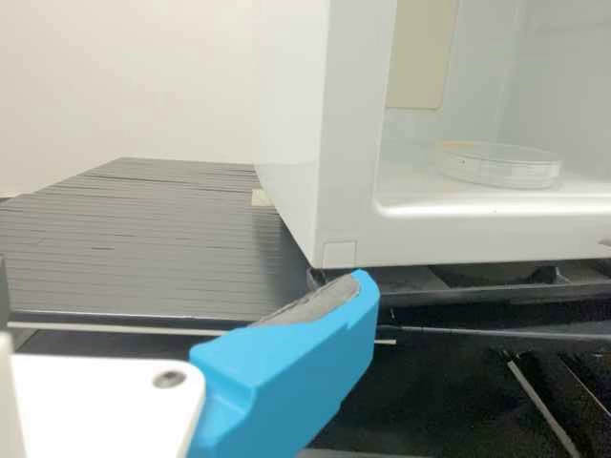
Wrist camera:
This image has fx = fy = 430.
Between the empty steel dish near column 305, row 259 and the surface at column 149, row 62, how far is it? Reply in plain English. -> I don't see an empty steel dish.
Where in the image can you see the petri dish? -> column 498, row 167
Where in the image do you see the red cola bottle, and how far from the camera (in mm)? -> This photo doesn't show any red cola bottle.
